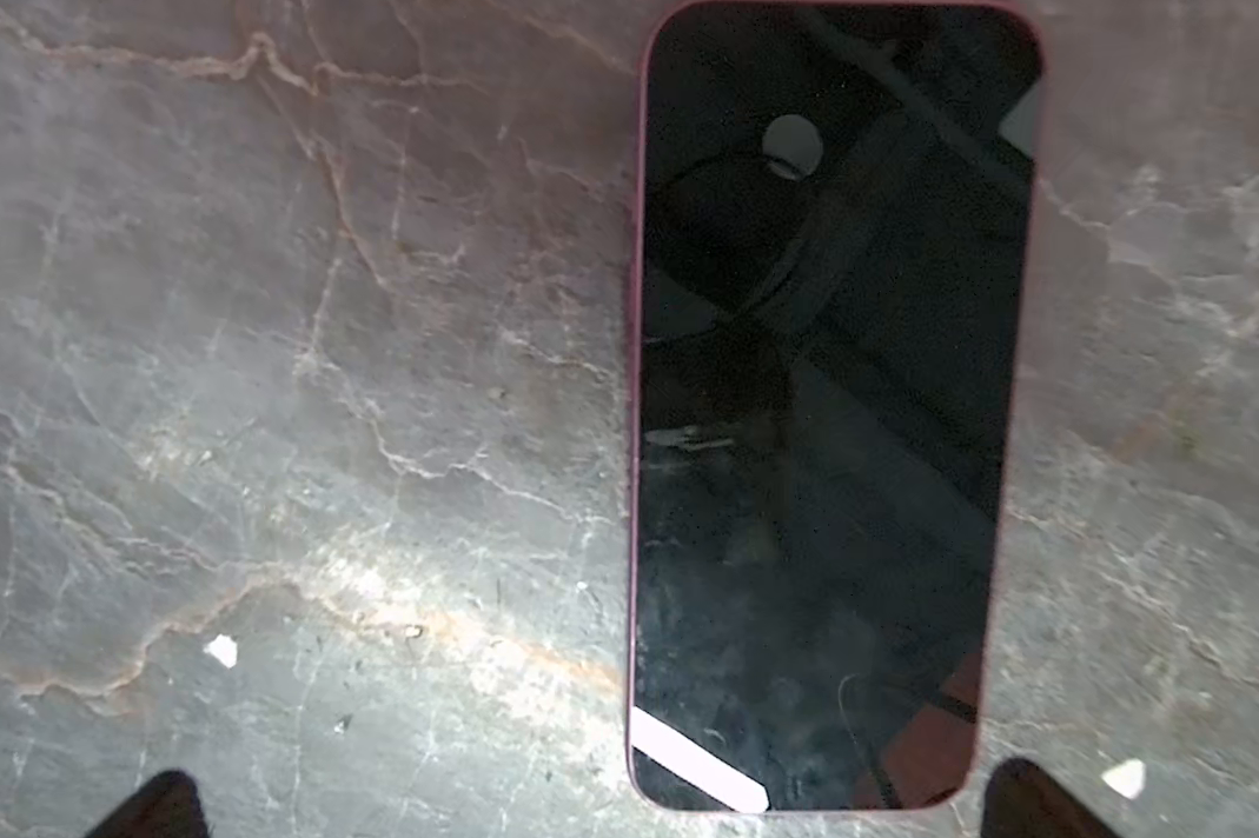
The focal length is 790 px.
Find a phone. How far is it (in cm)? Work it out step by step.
Location: (834, 118)
Edges: (808, 808), (845, 1)
Size in pixels = sqrt((845 - 808)^2 + (808 - 1)^2) = 808 px
Actual size ≈ 14.5 cm
Distance = focal length * actual size / size in pixels = 790 * 14.5 / 808 = 14.2 cm
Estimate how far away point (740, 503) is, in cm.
14.8
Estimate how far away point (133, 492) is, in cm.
15.3
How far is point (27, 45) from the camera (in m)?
0.141
